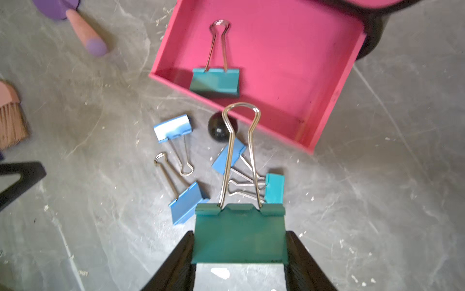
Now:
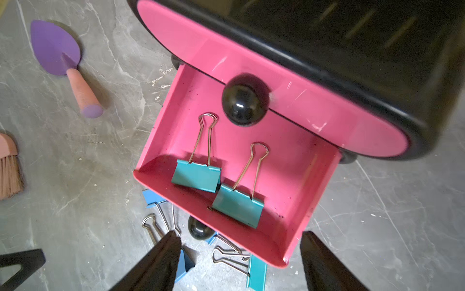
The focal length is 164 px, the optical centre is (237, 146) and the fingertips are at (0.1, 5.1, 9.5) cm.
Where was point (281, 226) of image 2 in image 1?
[303, 128]
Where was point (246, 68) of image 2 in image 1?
out of view
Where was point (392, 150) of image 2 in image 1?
out of view
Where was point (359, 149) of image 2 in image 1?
out of view
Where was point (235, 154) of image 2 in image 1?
[253, 59]
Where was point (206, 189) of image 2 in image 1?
[227, 89]
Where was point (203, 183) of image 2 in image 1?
[223, 86]
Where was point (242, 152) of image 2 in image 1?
[259, 55]
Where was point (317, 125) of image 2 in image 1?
out of view
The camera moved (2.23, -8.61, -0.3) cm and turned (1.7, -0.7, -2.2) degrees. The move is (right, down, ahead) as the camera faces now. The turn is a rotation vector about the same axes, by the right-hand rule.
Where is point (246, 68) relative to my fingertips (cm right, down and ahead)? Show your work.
Same point in image 1: out of view, so can't triangulate
Depth ≈ 9.3 cm
Right of the camera ≈ 0.5 cm
Down from the camera ≈ -4.2 cm
From the fingertips = (right, down, depth) - fingertips = (0.5, -4.2, 9.3) - (0.1, 5.1, 9.5) = (0.4, -9.3, -0.2) cm
Is that point where the fingertips would close? no
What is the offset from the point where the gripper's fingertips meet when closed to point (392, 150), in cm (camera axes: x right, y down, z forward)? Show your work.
Same point in image 1: out of view, so can't triangulate
Depth ≈ 8.8 cm
Right of the camera = (x - centre x) * depth / focal length = (392 - 237) * 8.8 / 164 = 8.3 cm
Down from the camera = (y - centre y) * depth / focal length = (150 - 146) * 8.8 / 164 = 0.2 cm
From the fingertips = (right, down, depth) - fingertips = (8.3, 0.2, 8.8) - (0.1, 5.1, 9.5) = (8.2, -4.9, -0.7) cm
Is that point where the fingertips would close? no
